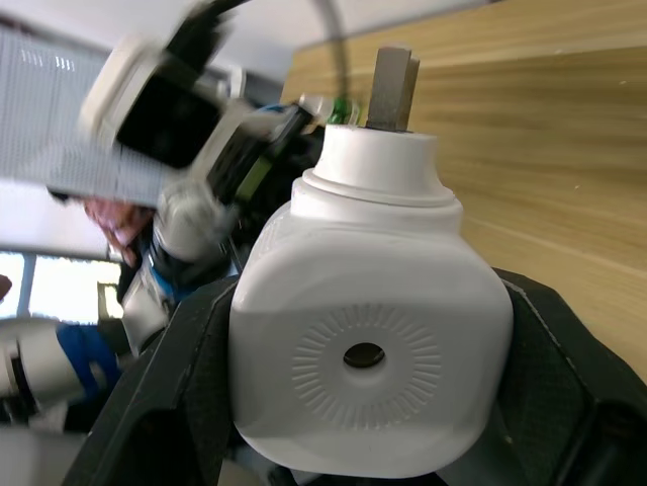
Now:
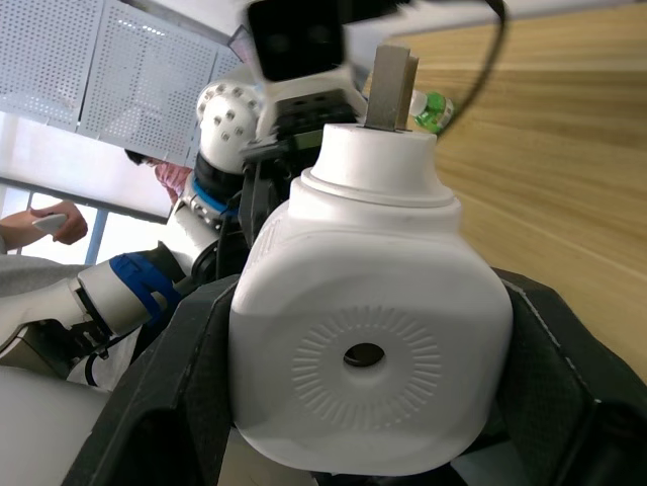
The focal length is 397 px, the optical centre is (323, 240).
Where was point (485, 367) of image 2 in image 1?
on the gripper
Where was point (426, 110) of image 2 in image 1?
[334, 113]
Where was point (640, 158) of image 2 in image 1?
[513, 137]
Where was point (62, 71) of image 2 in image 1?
out of view
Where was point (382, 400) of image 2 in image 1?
moved
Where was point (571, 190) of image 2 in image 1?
[465, 173]
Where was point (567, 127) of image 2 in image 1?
[455, 116]
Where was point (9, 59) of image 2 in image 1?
out of view
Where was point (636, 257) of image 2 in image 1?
[521, 224]
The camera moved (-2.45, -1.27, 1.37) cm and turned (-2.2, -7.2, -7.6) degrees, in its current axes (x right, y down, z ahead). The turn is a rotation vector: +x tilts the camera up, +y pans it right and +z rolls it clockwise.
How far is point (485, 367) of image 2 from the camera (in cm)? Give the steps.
Match in image 1: it moves with the camera, so can't triangulate
Depth by eye: about 7.8 cm
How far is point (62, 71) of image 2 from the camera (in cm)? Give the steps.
Match in image 1: out of view, so can't triangulate
Depth by eye: about 120.6 cm
